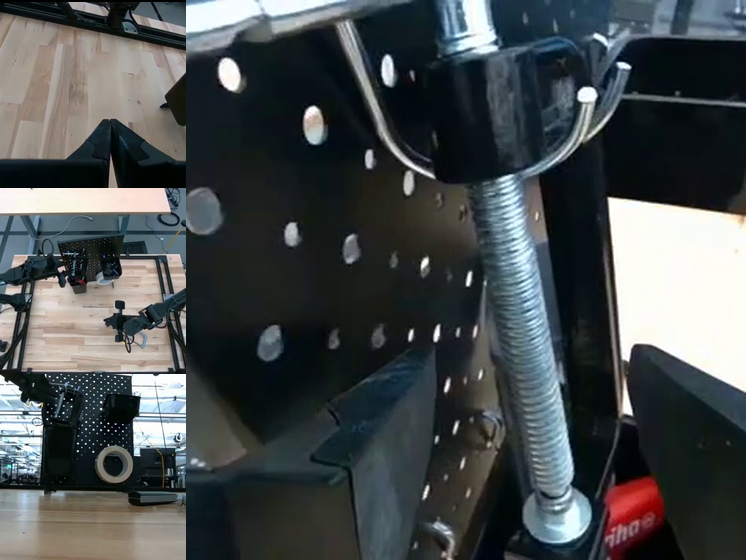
from the fingertips, is the black C-clamp at (505, 110) under 2.9 cm away
A. No B. Yes

A

from the fingertips, is the red-handled screwdriver at (621, 508) under 6 cm away
A. Yes B. No

B

